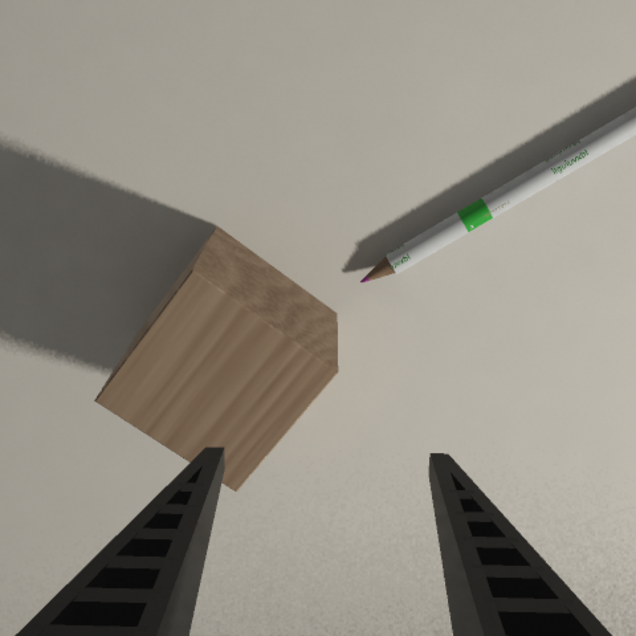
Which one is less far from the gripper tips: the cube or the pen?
The cube is nearest.
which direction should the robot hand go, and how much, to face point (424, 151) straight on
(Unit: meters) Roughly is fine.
Shift it 0.03m right and 0.05m up.
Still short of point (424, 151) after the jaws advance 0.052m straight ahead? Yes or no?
yes
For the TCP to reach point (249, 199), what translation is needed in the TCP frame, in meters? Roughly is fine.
Head 0.03m left, 0.03m up and 0.12m forward.
